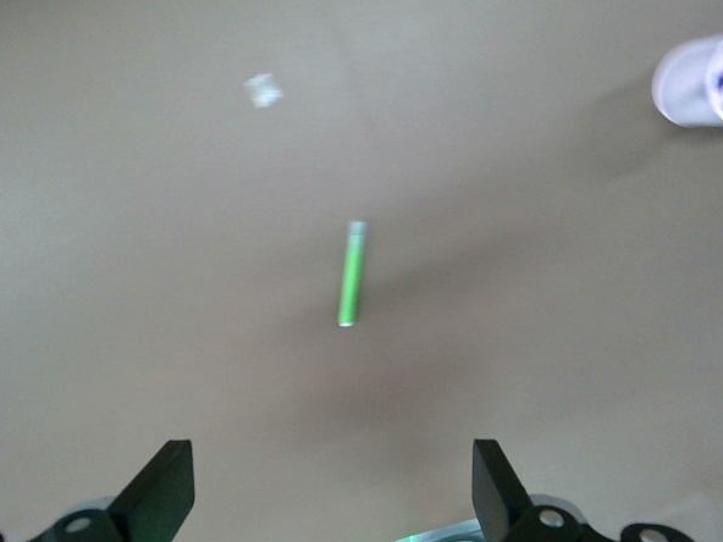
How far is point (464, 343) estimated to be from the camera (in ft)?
1.948

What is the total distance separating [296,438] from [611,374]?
1.387 feet

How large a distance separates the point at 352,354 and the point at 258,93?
33.0cm

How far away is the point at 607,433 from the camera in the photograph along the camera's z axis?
0.623 m

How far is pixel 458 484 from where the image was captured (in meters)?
0.659

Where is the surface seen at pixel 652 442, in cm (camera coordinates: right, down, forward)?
(38.9, 22.9, 62.4)

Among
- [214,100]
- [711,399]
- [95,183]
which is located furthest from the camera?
[711,399]

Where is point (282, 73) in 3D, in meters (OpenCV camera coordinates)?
(-0.085, -0.213, 0.510)

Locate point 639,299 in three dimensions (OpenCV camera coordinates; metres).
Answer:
(0.336, 0.035, 0.566)

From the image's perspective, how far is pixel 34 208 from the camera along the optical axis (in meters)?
0.568

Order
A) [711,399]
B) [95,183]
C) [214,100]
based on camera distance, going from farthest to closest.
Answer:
[711,399]
[95,183]
[214,100]

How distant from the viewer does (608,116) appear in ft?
1.660

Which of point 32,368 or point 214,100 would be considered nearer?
point 214,100

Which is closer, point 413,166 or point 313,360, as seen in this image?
point 413,166

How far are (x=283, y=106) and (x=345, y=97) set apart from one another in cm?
6.8

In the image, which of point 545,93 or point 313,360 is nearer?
point 545,93

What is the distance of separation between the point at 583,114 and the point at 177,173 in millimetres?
458

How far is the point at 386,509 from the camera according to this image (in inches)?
26.69

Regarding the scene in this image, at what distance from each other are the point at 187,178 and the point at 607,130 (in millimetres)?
474

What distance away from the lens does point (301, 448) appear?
25.73 inches

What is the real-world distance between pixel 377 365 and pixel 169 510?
0.486 metres

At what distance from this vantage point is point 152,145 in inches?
21.24

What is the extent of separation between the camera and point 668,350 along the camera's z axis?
58.4 centimetres
